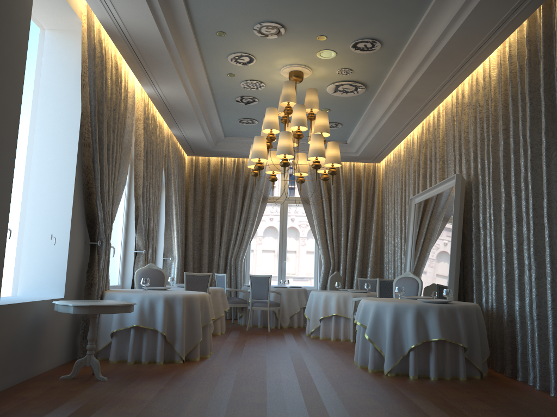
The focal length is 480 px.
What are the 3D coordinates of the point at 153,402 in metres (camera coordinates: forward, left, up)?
(4.10, 1.07, -1.65)

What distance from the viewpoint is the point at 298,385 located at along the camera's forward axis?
491 cm

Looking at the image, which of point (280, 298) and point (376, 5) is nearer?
point (376, 5)

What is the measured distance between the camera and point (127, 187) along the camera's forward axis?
853cm

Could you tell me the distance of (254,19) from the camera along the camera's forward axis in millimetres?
6123

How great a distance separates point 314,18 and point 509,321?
14.4 ft

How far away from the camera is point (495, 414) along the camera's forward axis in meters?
4.07

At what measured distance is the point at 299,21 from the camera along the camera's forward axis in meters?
6.15

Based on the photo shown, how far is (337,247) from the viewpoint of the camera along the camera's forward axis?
39.6 feet

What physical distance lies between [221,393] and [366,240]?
27.7 ft

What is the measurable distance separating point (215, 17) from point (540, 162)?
4241mm

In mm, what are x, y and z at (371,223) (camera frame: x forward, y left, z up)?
(12444, -2406, -386)

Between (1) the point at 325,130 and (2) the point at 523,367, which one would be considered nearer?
(2) the point at 523,367

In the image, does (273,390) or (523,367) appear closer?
(273,390)

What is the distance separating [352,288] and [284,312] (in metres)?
2.60

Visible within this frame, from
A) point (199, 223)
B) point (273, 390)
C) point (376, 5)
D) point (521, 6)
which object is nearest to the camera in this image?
point (273, 390)

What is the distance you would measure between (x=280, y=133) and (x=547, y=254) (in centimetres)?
364

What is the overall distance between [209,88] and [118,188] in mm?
2446

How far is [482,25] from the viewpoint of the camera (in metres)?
5.61

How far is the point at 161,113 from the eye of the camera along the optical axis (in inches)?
357

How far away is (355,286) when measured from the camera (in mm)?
11898

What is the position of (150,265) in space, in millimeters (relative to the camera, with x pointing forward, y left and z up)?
(7736, 2046, -920)

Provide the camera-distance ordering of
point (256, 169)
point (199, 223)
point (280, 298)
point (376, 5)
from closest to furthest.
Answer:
point (376, 5) → point (256, 169) → point (280, 298) → point (199, 223)
